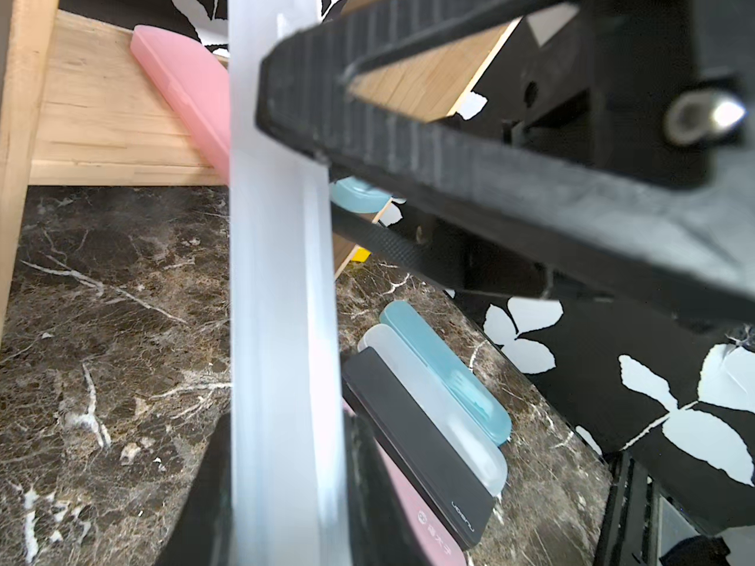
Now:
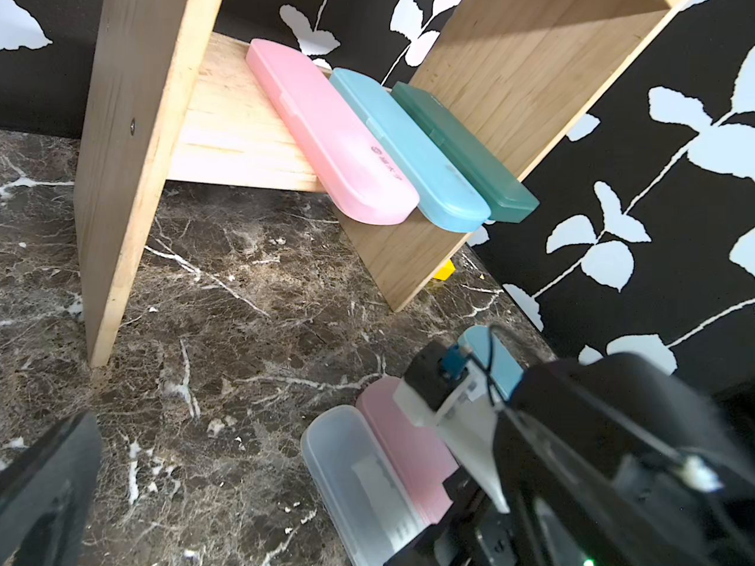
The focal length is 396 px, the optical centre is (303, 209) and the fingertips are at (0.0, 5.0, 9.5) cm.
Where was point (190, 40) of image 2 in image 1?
[30, 17]
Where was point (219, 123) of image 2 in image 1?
[96, 118]
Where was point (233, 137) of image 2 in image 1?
[114, 132]
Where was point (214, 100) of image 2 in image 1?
[90, 92]
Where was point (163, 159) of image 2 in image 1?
[19, 160]
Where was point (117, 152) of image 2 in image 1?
out of view
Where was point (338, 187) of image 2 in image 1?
[232, 174]
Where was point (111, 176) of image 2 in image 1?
out of view
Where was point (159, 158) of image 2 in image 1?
[13, 160]
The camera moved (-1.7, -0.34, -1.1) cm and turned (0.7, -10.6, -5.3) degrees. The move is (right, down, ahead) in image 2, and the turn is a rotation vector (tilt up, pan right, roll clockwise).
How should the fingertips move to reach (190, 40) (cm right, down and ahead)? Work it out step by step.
Same point in image 1: (30, 17)
Lens distortion: small
Corrected for the turn = (30, 17) rotated by (-0.7, 10.6, 5.3) degrees = (144, 22)
Shift in x = 144 - 190 = -46 px
Pixels from centre = 144 - 303 = -159 px
Depth = (focal length * move right - pixels from centre * move ahead) / shift = (396 * (-1.7) - (-159) * (-1.1)) / (-46) = (-673.2 - 174.9) / (-46) = -848.1 / (-46) = 18.4 cm
Right of the camera ≈ -5.2 cm
Down from the camera ≈ -7.3 cm
From the fingertips = (right, down, depth) - fingertips = (-5.2, -7.3, 18.4) - (0.0, 5.0, 9.5) = (-5.2, -12.3, 8.9) cm
Between the fingers? no
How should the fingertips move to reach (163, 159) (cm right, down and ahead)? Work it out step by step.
Same point in image 1: (19, 160)
Lens distortion: small
Corrected for the turn = (19, 160) rotated by (-0.7, 10.6, 5.3) degrees = (123, 149)
Shift in x = 123 - 163 = -40 px
Pixels from centre = 123 - 303 = -180 px
Depth = (focal length * move right - pixels from centre * move ahead) / shift = (396 * (-1.7) - (-180) * (-1.1)) / (-40) = (-673.2 - 198) / (-40) = -871.2 / (-40) = 21.8 cm
Right of the camera ≈ -7.7 cm
Down from the camera ≈ -2.6 cm
From the fingertips = (right, down, depth) - fingertips = (-7.7, -2.6, 21.8) - (0.0, 5.0, 9.5) = (-7.7, -7.6, 12.3) cm
Between the fingers? no
